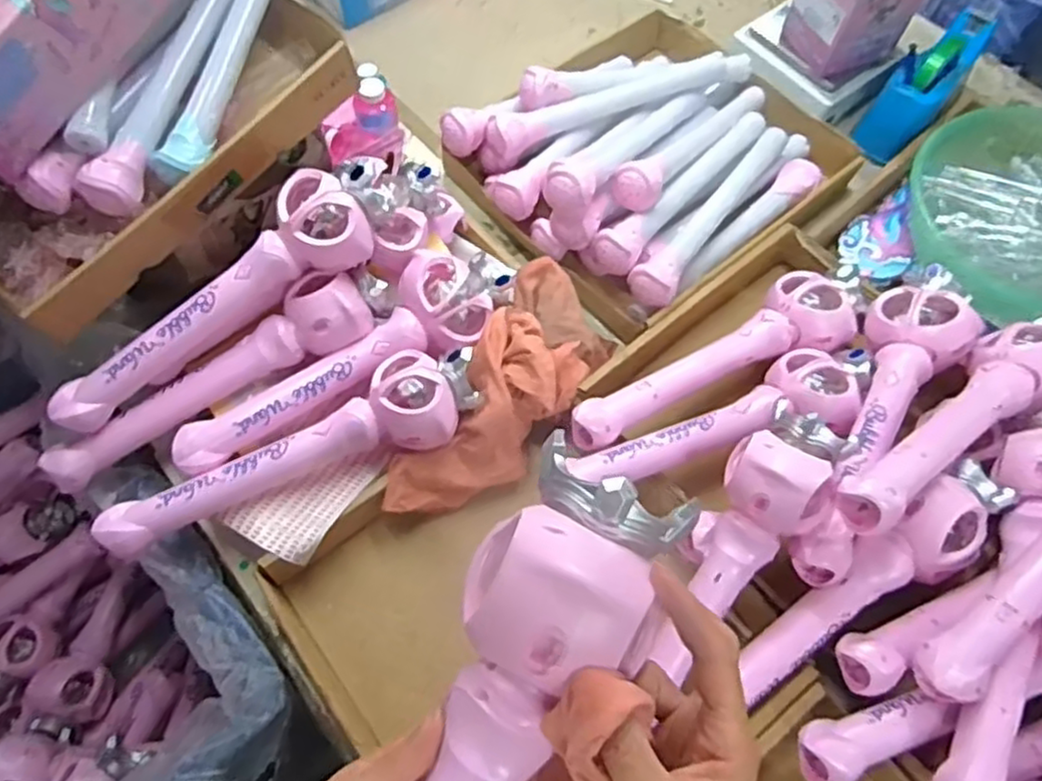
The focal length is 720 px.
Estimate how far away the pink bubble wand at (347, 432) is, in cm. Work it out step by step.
Opposite edges: (90, 530), (462, 395)
True size ~ 37.3 cm
Size in the image = sqrt((462 - 90)**2 + (530 - 395)**2) = 396 px
Distance from the camera = focal length * true size / size in the image = 720 * 37.3 / 396 = 67.8 cm
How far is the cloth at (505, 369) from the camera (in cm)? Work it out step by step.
Opposite edges: (559, 264), (392, 514)
True size ~ 30.0 cm
Size in the image = sqrt((559 - 392)**2 + (514 - 264)**2) = 301 px
Distance from the camera = focal length * true size / size in the image = 720 * 30.0 / 301 = 71.8 cm
